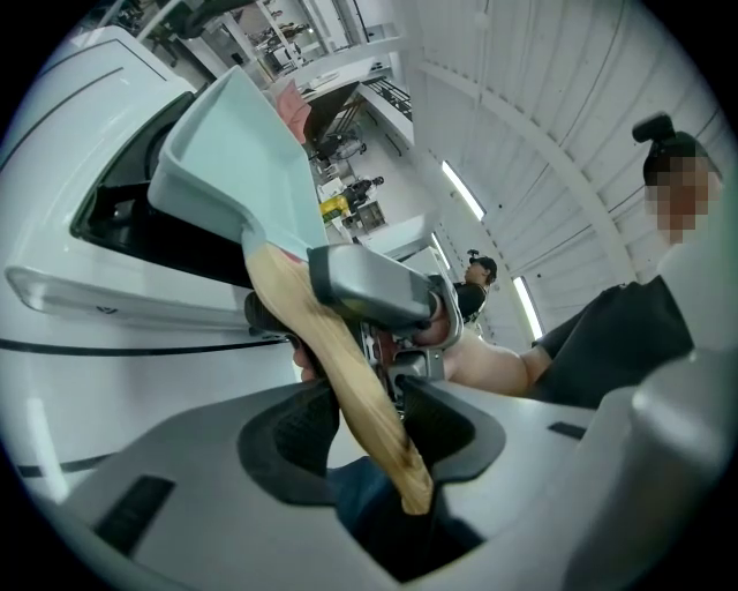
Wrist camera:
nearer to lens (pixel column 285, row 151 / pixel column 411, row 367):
Pixel column 411, row 367.
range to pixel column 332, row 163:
4.03m.
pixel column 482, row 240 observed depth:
2.99m.
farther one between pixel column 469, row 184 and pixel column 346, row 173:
Pixel column 346, row 173.
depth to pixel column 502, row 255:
2.62m.
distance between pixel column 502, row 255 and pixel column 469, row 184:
1.42m.
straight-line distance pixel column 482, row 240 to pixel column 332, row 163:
4.22m.
